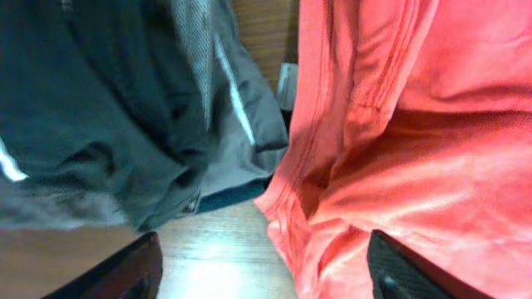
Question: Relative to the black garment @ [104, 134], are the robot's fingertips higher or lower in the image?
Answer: Lower

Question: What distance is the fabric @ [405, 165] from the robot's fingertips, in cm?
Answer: 10.2 centimeters

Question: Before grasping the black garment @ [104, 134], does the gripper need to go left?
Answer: Yes

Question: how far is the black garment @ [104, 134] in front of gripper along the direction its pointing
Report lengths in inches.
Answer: 3.4 inches

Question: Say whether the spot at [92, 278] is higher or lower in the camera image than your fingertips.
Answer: Lower

